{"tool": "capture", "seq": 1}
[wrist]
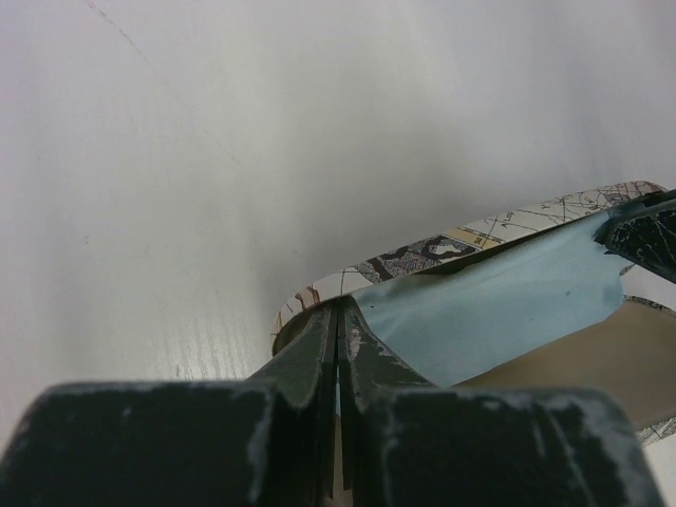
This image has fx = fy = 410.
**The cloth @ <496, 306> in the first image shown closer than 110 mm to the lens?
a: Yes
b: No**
b: No

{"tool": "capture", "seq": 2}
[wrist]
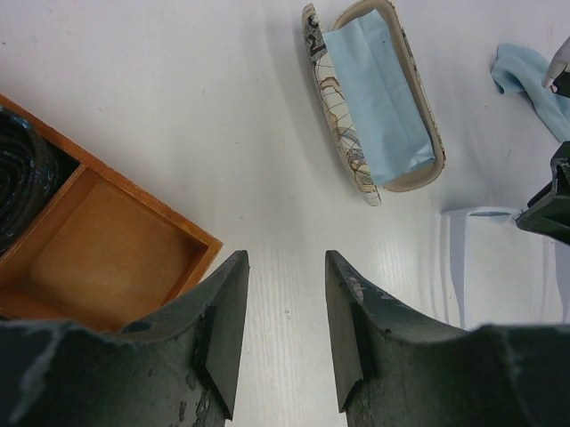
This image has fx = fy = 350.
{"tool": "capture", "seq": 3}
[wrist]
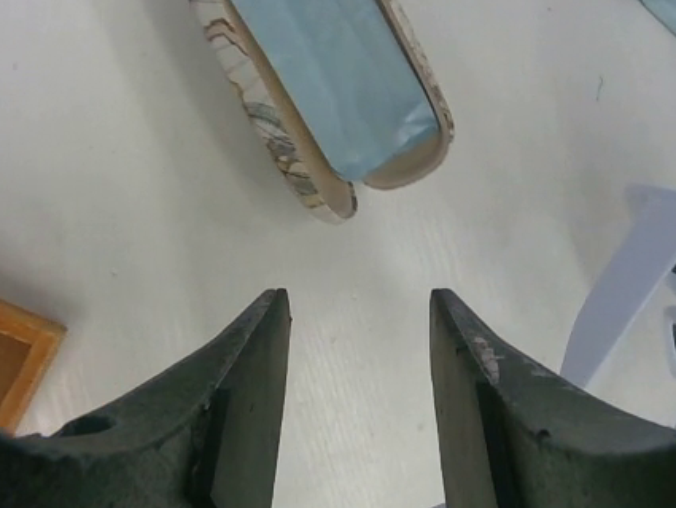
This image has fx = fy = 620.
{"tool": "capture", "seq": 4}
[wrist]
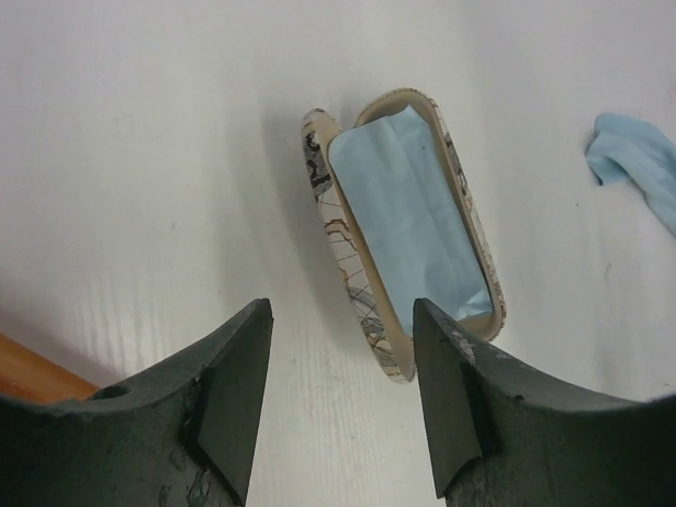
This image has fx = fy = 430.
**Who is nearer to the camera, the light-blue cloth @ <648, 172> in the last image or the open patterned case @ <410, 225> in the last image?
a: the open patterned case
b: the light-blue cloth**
a: the open patterned case

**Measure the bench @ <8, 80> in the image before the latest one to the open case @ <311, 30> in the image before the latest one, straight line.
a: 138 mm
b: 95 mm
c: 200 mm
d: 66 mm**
a: 138 mm

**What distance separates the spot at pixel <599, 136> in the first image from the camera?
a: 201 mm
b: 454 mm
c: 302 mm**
a: 201 mm

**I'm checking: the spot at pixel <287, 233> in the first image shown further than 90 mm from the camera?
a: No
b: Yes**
b: Yes

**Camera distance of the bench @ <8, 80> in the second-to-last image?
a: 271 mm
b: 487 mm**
a: 271 mm

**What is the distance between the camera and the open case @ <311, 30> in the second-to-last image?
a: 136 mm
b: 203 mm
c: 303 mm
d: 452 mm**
c: 303 mm

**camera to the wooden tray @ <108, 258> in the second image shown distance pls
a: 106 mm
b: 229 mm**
b: 229 mm

